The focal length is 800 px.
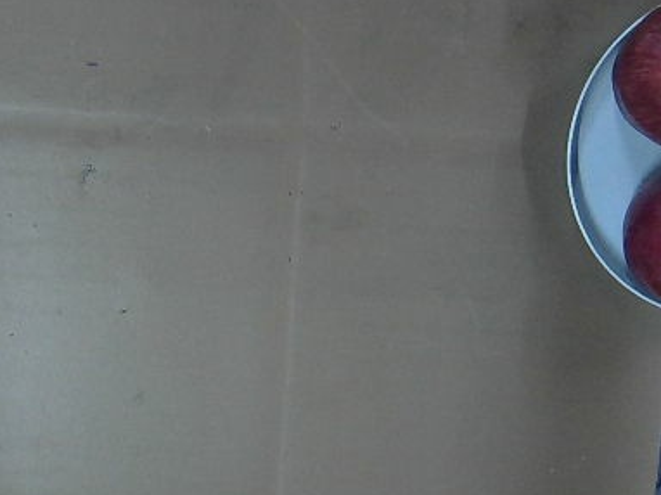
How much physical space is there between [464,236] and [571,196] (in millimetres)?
61

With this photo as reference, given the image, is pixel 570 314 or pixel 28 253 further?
pixel 570 314

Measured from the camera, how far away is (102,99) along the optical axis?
0.440 metres

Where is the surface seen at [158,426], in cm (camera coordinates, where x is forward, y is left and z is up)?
(46.8, 10.1, -10.6)

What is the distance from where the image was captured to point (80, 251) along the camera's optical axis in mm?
450

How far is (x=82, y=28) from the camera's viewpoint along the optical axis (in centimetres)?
43.4

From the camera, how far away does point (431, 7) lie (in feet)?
1.487

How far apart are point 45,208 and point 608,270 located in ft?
1.038

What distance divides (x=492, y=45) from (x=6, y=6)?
10.67 inches

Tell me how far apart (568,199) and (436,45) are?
4.56 inches

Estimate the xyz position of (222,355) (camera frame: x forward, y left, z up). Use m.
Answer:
(0.466, 0.063, -0.063)

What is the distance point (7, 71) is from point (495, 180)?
282 millimetres

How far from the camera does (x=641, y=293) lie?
46.4 cm

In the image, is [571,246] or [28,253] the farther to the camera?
[571,246]

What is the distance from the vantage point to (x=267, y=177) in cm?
45.6

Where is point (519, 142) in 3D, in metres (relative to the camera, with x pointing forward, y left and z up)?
(0.468, -0.107, 0.059)

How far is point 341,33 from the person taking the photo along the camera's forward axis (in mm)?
450

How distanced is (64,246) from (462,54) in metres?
0.250

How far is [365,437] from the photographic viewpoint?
48.2 centimetres

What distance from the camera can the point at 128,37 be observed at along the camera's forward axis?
0.438 m
